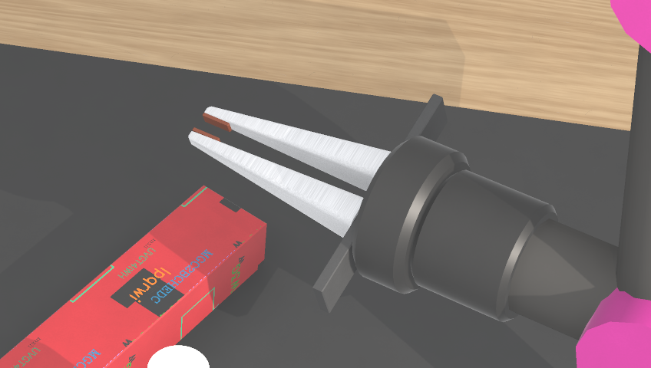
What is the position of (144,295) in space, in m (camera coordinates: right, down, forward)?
(-0.103, 0.063, 1.151)

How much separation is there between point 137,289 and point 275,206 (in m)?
0.137

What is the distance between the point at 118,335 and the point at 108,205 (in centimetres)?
14.0

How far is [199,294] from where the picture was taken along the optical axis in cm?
116.8

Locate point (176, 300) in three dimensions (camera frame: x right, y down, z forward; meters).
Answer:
(-0.085, 0.066, 1.151)

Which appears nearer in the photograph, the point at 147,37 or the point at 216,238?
the point at 216,238

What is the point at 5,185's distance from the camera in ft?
4.117

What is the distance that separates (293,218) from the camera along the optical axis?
1.252m

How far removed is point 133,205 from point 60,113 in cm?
9.4

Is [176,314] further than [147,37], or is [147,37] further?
[147,37]

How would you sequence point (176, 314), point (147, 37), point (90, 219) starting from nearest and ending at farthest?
point (176, 314), point (90, 219), point (147, 37)

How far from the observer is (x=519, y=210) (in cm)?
96.7

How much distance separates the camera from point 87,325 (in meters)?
1.133

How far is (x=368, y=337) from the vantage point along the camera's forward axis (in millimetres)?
1190

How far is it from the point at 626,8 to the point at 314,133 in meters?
0.236

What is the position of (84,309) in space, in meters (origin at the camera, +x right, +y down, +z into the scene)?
(-0.136, 0.071, 1.141)

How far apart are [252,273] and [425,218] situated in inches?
10.34

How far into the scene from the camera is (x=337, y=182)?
1.276 m

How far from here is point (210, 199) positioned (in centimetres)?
120.7

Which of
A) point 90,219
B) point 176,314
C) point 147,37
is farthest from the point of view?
point 147,37

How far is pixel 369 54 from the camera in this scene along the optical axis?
8.166 ft

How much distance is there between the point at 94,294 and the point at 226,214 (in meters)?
0.099
